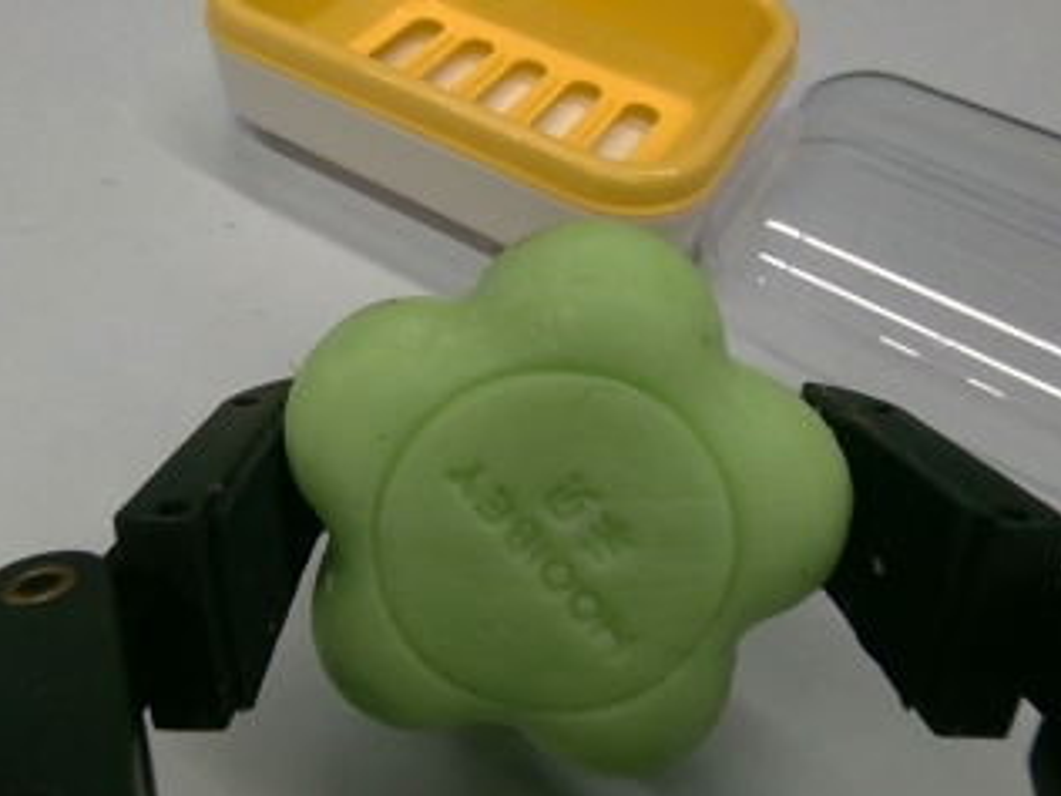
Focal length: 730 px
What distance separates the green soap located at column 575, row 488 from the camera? approximately 6.8 cm
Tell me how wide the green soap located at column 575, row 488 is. approximately 5.1 cm
